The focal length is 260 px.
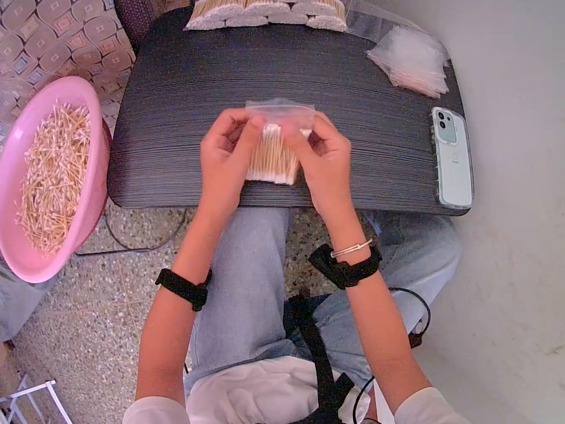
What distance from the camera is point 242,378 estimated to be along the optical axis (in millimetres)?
321

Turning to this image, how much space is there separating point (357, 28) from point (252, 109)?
0.953 feet

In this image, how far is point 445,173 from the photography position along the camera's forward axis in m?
0.333

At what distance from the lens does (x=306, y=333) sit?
434mm

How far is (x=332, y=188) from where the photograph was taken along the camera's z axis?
274 mm

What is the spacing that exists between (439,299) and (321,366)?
1.346 feet

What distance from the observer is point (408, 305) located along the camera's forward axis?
396mm

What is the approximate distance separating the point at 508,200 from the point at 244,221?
441 millimetres

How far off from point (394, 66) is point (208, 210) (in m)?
0.351

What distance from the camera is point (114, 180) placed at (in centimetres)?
31.0

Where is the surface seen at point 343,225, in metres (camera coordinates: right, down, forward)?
(0.071, 0.016, 0.291)

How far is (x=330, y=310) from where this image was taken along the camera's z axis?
1.501 ft

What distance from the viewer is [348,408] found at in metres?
0.317

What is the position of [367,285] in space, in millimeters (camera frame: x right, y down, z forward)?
(103, 89, 290)

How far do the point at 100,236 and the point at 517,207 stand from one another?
1.185 metres

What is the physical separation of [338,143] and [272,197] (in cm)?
10.7

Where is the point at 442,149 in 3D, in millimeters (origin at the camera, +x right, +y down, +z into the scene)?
(246, -105, 334)

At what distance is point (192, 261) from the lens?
0.896 feet
